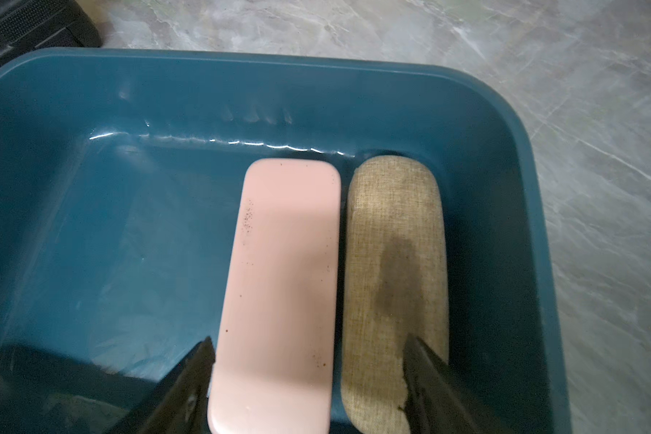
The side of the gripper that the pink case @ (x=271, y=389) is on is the left.
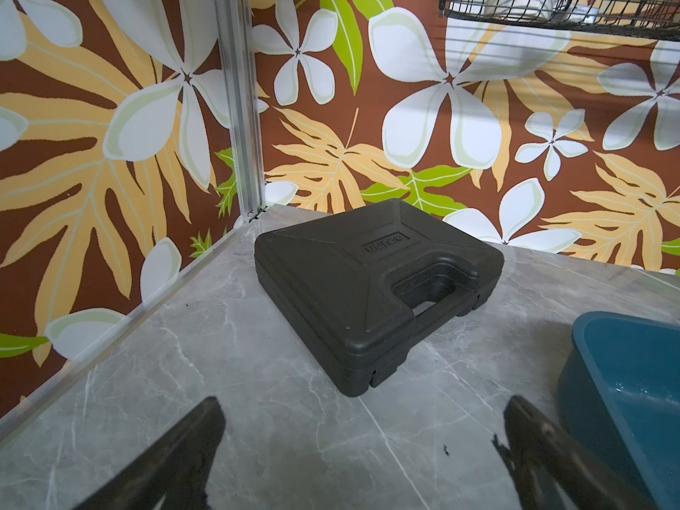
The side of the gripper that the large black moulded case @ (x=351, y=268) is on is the left.
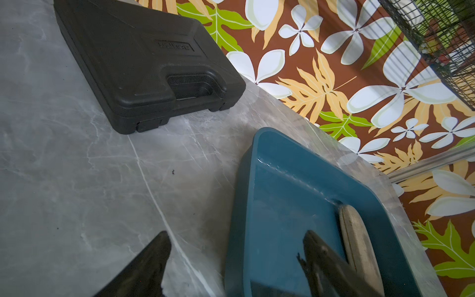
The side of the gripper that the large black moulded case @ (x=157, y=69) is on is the left.
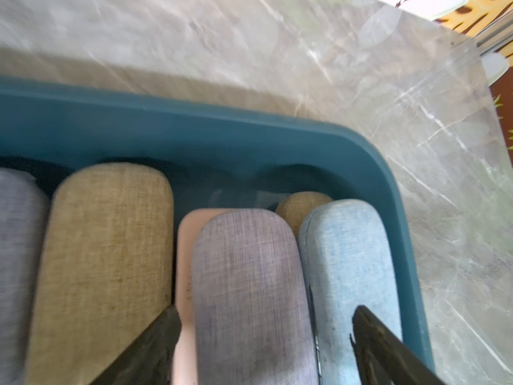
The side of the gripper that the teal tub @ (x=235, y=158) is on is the left.
